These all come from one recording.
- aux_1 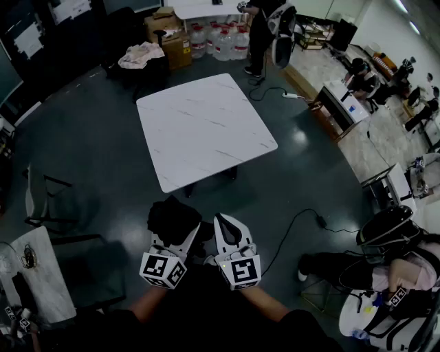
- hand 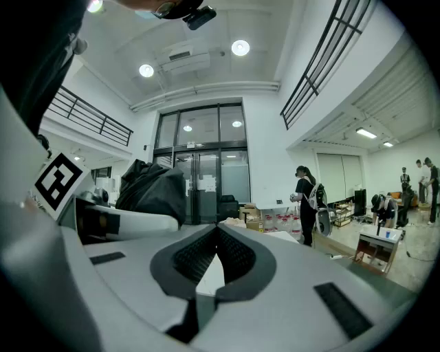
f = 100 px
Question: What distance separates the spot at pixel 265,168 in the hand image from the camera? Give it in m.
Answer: about 2.86 m

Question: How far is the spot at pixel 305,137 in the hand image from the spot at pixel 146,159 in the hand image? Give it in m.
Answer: about 4.91 m

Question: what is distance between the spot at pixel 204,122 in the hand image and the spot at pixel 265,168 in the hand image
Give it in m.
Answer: about 2.65 m

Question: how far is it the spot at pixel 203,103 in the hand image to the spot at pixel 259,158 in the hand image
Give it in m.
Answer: about 2.94 m

